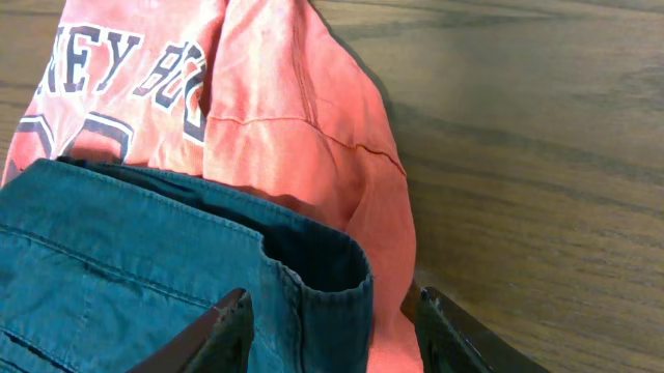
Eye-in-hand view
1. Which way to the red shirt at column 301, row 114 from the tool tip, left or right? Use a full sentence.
Horizontally, the red shirt at column 301, row 114 is offset from the gripper to the left.
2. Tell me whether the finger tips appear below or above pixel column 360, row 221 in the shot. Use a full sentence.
The finger tips appear below pixel column 360, row 221 in the shot.
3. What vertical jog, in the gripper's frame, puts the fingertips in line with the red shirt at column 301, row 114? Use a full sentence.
For the arm to point straight at the red shirt at column 301, row 114, its up/down shift in gripper coordinates is 3.5 centimetres up.
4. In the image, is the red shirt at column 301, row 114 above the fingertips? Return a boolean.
True.
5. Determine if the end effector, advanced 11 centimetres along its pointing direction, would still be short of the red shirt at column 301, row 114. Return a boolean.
False
